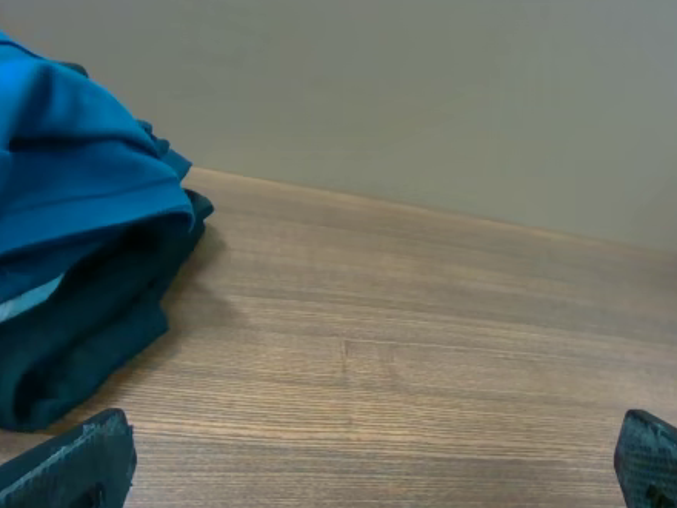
Is the blue cloth near [28, 167] on the gripper's right or left side? Left
How far must you still advance to be level with the blue cloth near [28, 167] in cm? Approx. 17.1cm
